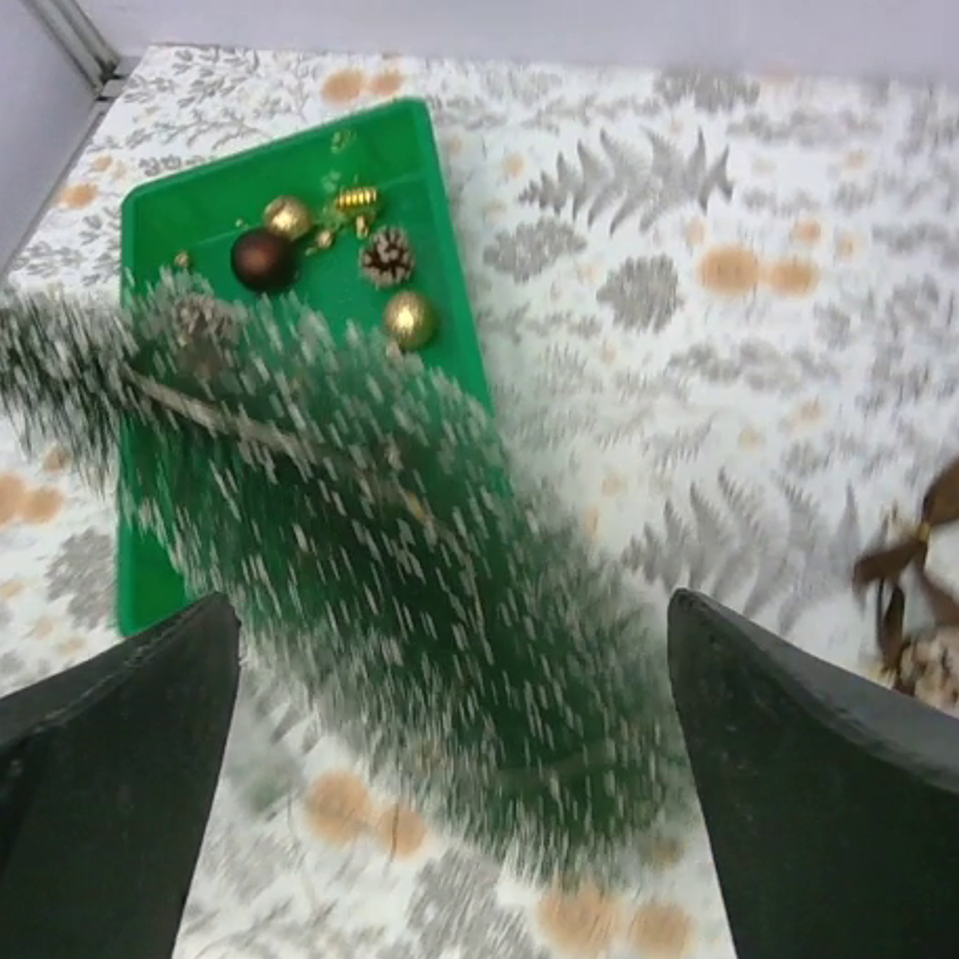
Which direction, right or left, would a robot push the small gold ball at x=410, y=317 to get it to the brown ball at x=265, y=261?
left
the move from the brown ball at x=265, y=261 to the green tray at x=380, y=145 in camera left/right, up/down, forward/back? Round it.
right by 0.08 meters, up by 0.09 meters and forward by 0.02 meters
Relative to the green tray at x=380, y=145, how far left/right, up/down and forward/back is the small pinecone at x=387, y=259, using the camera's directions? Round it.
right by 0.01 meters, down by 0.10 meters and back by 0.04 meters
